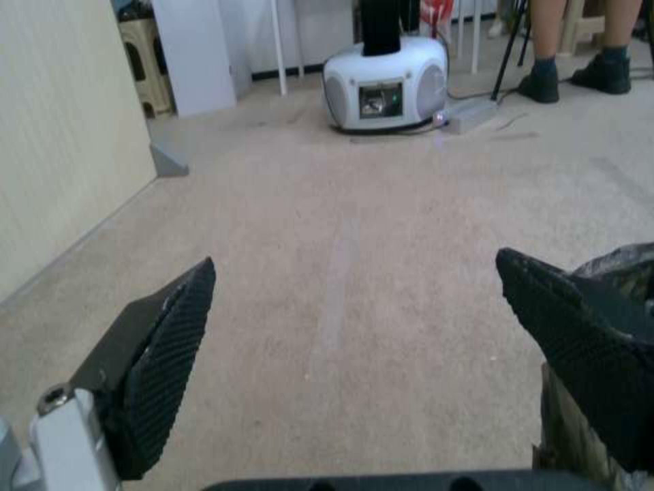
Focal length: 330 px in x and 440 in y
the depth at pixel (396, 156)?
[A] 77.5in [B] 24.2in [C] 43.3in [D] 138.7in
C
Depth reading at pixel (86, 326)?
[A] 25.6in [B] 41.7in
A
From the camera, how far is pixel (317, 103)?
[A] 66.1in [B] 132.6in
A
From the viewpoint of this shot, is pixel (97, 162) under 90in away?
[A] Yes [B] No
A
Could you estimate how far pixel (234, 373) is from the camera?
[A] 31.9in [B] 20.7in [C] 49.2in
B
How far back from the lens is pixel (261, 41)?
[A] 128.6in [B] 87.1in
B
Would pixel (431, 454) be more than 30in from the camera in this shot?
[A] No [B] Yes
A
